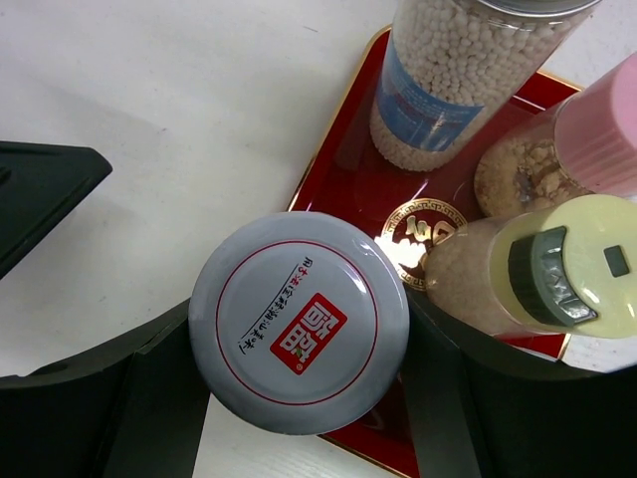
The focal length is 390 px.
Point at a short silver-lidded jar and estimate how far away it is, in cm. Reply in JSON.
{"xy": [300, 321], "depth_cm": 10.3}
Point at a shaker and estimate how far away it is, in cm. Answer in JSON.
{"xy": [557, 274], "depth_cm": 12.2}
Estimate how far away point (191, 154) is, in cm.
24.3
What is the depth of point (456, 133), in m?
0.178
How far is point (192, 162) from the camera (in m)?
0.243
